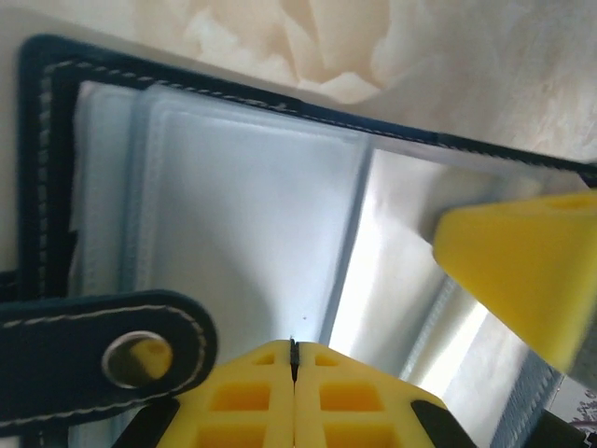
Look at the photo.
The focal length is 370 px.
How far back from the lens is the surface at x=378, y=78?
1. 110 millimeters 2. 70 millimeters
1
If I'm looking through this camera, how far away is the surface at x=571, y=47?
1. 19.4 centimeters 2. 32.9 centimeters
1
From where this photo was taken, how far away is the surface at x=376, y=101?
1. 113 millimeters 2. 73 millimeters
1
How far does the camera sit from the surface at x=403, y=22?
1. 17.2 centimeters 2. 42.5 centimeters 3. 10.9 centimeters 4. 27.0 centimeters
3
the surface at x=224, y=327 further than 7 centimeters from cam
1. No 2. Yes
2
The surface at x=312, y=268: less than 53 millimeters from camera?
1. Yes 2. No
2
